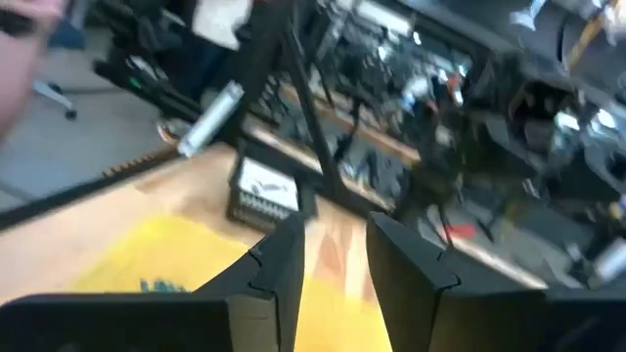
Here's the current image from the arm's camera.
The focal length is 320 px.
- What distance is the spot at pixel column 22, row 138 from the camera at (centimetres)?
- It's about 166 cm away.
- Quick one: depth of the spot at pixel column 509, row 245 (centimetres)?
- Its depth is about 390 cm.
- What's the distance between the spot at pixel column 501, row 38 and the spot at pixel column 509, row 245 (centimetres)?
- Around 249 cm, point to point.
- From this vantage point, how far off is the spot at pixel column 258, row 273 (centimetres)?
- 6 cm.
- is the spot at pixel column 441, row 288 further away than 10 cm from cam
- no
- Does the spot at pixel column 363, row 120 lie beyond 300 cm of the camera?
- no
